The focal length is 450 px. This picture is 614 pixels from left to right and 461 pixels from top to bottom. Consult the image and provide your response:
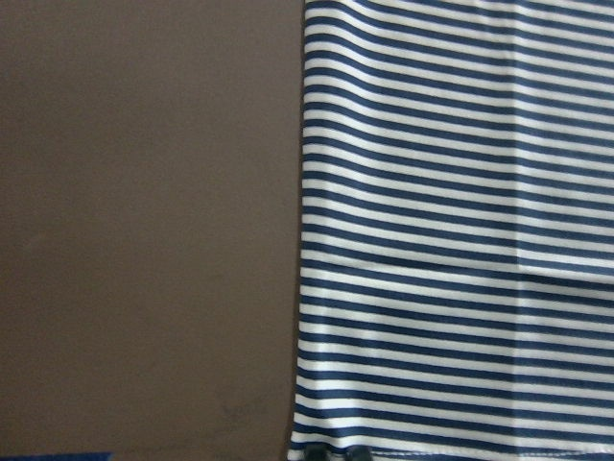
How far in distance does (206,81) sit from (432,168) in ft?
0.304

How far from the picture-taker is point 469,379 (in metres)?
0.169

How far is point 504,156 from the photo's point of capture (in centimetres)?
17.7

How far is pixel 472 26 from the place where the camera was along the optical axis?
0.180m

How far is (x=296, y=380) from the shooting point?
6.46 inches

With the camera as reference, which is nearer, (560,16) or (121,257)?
(121,257)

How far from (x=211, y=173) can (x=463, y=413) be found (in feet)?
0.430

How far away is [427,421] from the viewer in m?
0.167

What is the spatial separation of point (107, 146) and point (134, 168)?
0.013 m

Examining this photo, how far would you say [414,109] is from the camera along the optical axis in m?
0.176

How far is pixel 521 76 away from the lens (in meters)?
0.180

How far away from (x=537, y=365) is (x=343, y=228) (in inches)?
3.62

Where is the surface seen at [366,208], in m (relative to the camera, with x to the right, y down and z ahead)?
(0.023, -0.009, 0.171)

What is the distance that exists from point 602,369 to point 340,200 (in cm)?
12.2

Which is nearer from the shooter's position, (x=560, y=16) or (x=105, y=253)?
(x=105, y=253)

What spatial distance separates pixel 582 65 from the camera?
0.182m

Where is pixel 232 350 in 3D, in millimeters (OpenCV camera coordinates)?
(-27, 43, 163)

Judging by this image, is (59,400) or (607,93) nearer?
(59,400)

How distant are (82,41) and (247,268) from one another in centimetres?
10.5

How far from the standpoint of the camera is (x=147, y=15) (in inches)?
6.65

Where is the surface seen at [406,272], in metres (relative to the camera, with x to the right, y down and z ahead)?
(0.038, 0.015, 0.170)
